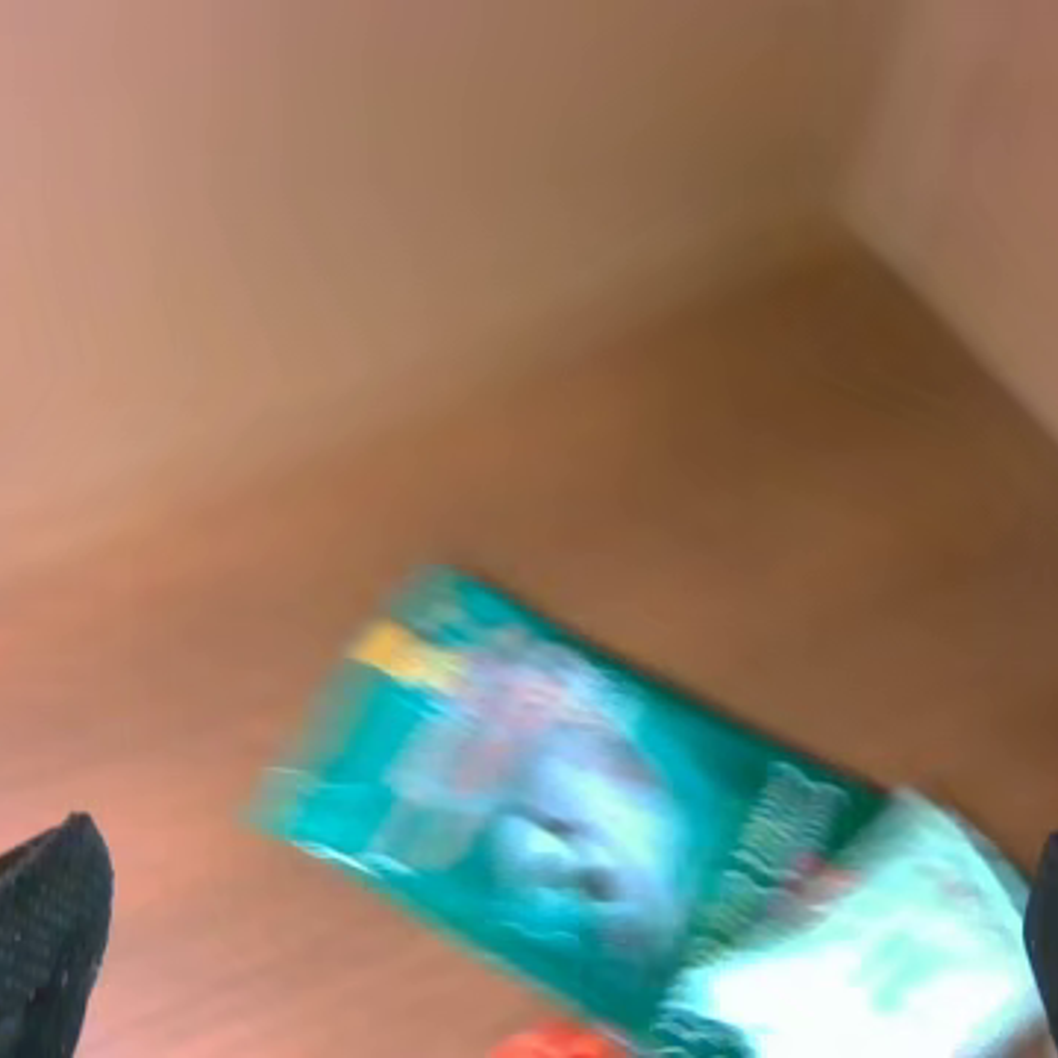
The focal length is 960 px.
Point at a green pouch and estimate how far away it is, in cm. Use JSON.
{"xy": [574, 818], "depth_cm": 39.6}
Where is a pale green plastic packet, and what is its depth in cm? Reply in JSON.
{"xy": [889, 971], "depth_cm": 34.2}
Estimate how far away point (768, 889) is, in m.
0.379
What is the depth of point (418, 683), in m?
0.436
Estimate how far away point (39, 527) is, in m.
0.471
